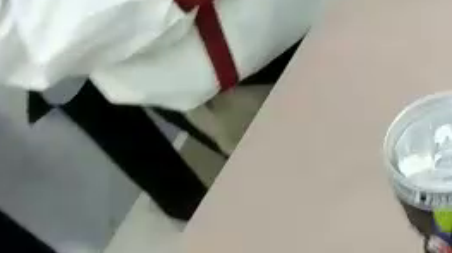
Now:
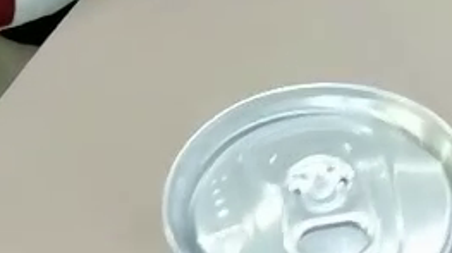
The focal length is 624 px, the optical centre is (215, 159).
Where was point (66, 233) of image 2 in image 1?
[331, 170]
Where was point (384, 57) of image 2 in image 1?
out of view
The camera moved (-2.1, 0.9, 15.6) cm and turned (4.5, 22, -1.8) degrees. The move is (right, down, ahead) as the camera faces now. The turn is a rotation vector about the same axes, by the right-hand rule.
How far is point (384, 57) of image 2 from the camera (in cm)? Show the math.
Same point in image 1: out of view, so can't triangulate
Depth ≈ 31.3 cm
